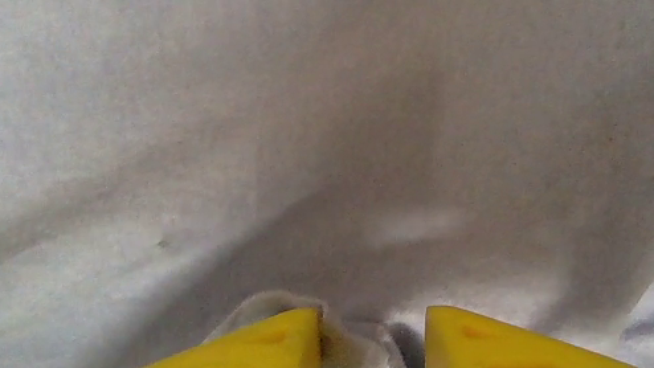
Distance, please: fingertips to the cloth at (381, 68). roughly 56 mm
